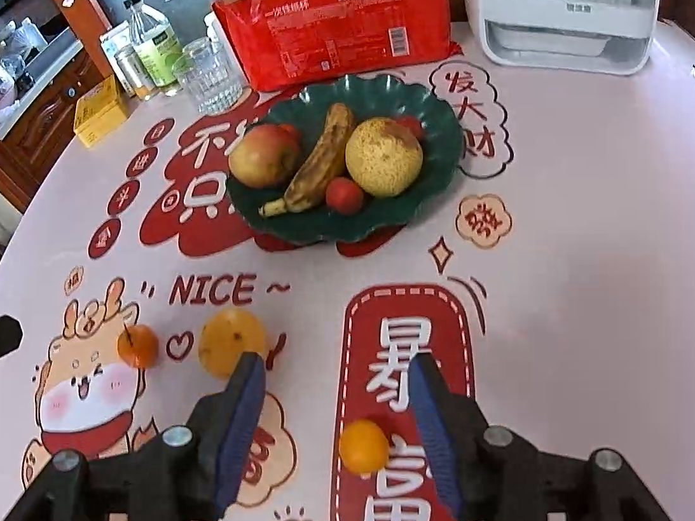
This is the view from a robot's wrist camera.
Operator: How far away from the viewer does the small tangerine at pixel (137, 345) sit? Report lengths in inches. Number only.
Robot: 11.6
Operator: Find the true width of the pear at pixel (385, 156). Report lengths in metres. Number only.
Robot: 0.066
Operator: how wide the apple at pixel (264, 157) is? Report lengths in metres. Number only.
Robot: 0.070
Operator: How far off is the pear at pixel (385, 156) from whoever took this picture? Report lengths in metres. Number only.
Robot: 0.304
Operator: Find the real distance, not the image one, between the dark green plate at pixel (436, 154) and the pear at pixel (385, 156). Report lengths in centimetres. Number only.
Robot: 7.1
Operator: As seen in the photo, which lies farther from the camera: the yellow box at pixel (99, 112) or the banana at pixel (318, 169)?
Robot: yellow box
